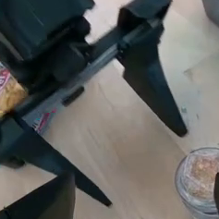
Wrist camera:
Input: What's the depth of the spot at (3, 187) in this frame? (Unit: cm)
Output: 29.0 cm
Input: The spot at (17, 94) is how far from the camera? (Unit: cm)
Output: 29.5 cm
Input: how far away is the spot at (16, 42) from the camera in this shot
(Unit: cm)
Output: 16.0 cm
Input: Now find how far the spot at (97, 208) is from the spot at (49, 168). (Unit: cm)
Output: 7.2 cm
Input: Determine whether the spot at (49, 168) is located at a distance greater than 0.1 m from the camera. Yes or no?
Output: yes
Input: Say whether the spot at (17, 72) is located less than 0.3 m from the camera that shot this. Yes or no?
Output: yes
